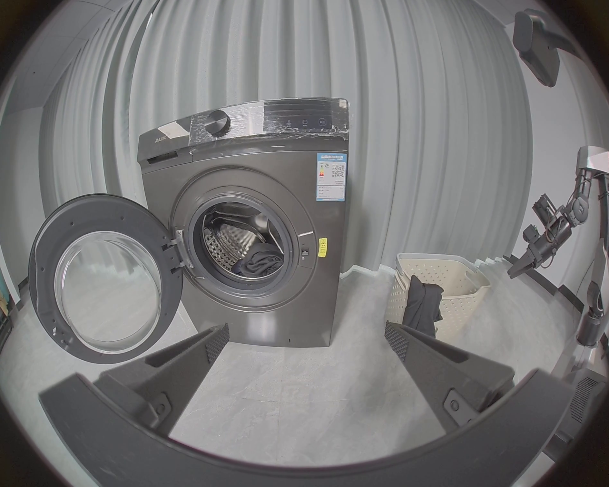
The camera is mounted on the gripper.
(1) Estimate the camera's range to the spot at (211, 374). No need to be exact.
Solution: 20 inches
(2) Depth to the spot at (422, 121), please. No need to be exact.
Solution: 28 inches
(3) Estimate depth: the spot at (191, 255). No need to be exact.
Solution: 18 inches
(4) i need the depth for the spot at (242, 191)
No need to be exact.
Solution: 16 inches
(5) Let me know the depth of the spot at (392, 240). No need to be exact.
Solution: 43 inches
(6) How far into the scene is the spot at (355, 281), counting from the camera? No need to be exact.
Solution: 43 inches
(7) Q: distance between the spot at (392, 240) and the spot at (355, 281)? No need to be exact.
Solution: 15 inches
